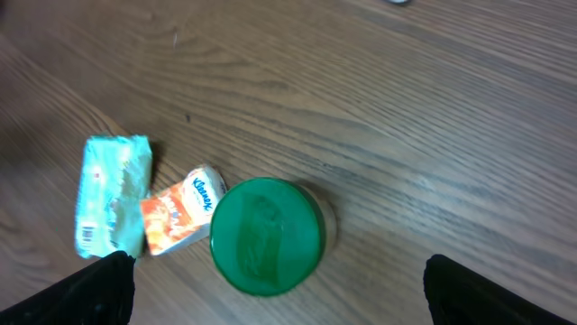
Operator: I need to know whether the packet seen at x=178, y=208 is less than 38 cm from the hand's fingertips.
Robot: yes
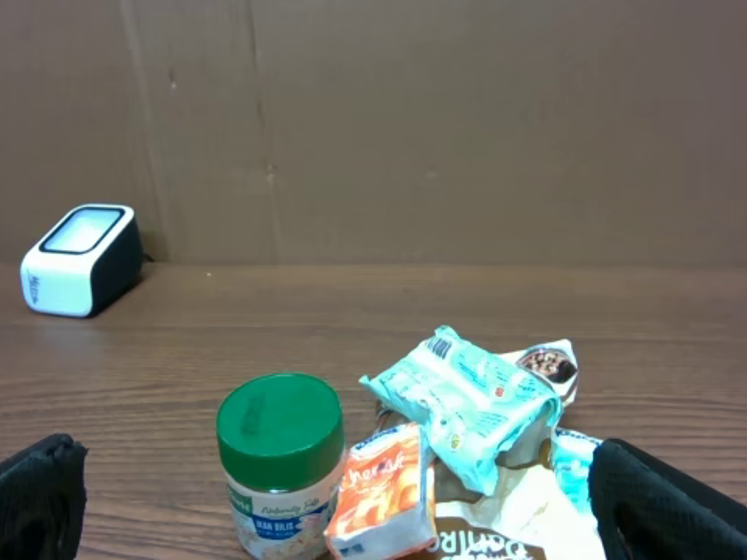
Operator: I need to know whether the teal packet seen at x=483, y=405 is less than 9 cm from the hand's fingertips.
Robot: no
